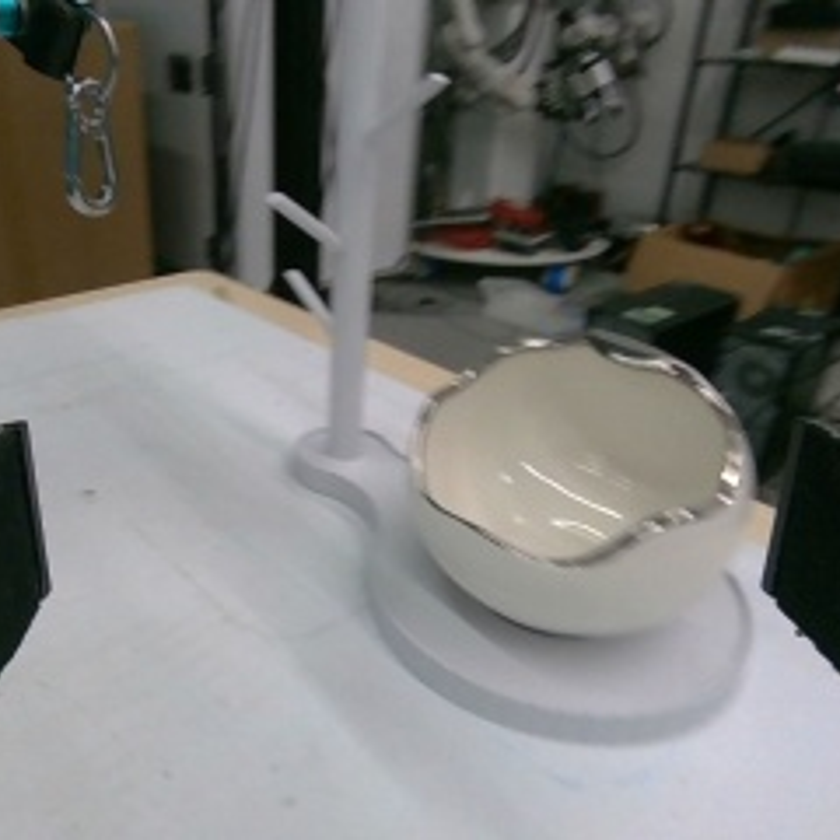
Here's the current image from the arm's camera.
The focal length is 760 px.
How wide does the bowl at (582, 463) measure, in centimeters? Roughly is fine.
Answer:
12 cm
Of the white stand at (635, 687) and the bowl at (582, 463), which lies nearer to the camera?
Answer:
the white stand
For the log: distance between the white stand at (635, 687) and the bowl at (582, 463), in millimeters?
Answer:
107 mm
